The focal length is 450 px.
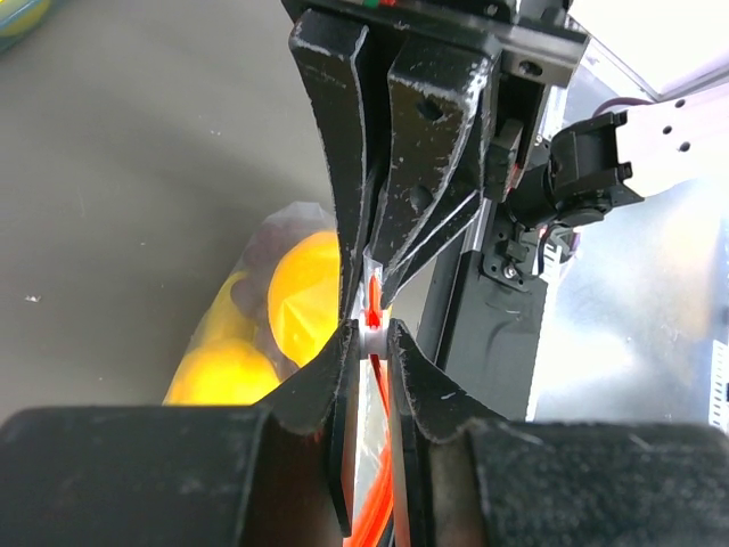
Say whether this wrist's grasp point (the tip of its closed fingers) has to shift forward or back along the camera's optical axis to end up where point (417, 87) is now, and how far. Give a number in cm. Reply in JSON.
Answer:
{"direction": "back", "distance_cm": 4.6}

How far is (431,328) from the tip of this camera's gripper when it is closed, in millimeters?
316

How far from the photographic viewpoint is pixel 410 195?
138 mm

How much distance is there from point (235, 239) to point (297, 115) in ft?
0.432

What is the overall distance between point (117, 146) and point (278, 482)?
359 mm

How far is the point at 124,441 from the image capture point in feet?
0.109

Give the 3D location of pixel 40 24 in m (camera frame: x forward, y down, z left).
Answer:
(0.319, -0.181, 0.239)

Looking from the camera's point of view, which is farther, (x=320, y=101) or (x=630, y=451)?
(x=320, y=101)

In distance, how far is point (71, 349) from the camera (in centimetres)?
30.4

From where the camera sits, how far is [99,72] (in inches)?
13.14

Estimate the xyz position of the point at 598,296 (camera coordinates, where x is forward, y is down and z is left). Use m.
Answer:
(0.568, 0.029, -0.293)

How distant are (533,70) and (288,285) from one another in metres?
0.154

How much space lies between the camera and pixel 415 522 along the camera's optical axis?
0.069 m

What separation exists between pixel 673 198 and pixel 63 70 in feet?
2.574

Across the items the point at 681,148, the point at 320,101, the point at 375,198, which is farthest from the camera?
the point at 681,148

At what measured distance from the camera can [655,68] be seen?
641mm

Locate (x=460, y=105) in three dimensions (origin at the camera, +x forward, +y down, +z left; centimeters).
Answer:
(10.2, -3.9, -2.1)

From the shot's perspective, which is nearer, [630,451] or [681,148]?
[630,451]

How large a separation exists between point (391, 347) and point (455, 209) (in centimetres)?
6.9

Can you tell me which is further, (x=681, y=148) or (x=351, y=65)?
(x=681, y=148)

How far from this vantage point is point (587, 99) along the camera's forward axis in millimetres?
607

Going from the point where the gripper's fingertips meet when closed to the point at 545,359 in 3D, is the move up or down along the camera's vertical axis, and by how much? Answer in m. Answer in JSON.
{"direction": "down", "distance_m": 0.079}

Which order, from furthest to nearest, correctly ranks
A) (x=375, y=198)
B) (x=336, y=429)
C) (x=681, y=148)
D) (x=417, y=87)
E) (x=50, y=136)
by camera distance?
(x=681, y=148) > (x=50, y=136) > (x=375, y=198) > (x=417, y=87) > (x=336, y=429)

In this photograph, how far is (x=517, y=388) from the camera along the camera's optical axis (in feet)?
1.573

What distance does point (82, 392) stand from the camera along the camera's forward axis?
0.304 metres

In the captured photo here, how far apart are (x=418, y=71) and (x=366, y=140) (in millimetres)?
32

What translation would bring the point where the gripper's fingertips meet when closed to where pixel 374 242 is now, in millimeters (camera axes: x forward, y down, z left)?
(8, -30, 0)
